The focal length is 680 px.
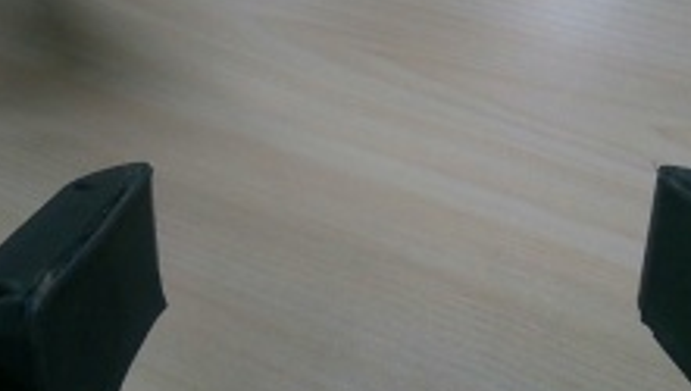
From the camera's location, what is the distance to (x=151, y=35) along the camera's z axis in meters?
0.240

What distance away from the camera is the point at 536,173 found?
7.56 inches

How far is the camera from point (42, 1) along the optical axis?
0.256m

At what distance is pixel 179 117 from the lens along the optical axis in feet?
0.674

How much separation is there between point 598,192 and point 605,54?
7.7cm

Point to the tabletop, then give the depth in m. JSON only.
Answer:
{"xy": [551, 64], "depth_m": 0.235}

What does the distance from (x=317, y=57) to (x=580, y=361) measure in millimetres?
133

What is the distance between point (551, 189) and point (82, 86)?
0.148 metres

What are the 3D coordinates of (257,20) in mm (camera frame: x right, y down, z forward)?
(-33, -66, 251)

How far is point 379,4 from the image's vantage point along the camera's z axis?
263 mm

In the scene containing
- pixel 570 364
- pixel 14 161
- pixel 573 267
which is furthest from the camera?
pixel 14 161

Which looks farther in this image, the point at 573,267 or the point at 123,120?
the point at 123,120

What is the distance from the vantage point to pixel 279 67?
0.228m

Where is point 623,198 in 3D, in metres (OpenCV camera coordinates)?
(0.076, 0.001, 0.186)

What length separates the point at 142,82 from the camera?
218 millimetres

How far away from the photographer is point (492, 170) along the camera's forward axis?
0.632 feet

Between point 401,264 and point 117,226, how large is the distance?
0.094 metres

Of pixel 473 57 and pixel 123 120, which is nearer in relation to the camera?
pixel 123 120
